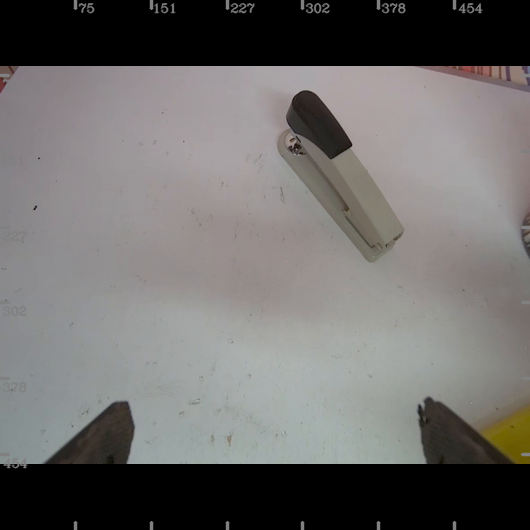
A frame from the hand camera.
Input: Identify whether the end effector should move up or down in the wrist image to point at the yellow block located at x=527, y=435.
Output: down
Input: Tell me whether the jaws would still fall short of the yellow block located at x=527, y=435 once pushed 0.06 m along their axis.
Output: Yep.
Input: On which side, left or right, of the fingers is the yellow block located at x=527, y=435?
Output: right
